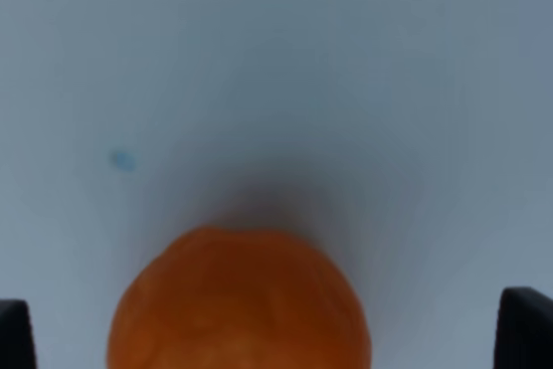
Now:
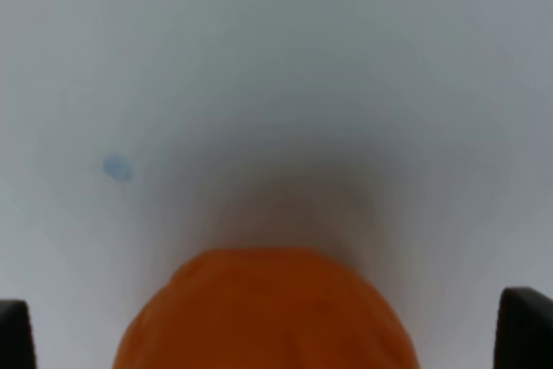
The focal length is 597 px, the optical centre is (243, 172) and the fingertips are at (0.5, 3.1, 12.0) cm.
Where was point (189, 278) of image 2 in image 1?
[181, 248]
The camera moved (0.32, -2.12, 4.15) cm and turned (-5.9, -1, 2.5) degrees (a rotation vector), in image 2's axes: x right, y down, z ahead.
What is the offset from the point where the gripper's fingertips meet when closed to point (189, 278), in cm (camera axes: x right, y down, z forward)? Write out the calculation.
Match in image 1: (181, 248)
Lens distortion: small
Without the rotation = (181, 248) rotated by (5.9, 1, -2.5) degrees = (194, 188)
Disparity in y = 188 − 278 = -90 px
Pixels from centre = 188 − 172 = 16 px
Depth = (focal length × move down − pixels from centre × move ahead) / disparity = (597 × (-2.12) − 16 × 4.15) / (-90) = (-1265.64 − 66.4) / (-90) = -1332.04 / (-90) = 14.8 cm
Right of the camera = (x − centre x) × depth / focal length = (189 − 243) × 14.8 / 597 = -1.3 cm
Down from the camera = (y − centre y) × depth / focal length = (278 − 172) × 14.8 / 597 = 2.6 cm
Offset = (right, down, depth) − fingertips = (-1.3, 2.6, 14.8) − (0.5, 3.1, 12.0) = (-1.8, -0.5, 2.8) cm
Is that point where the fingertips would close? no
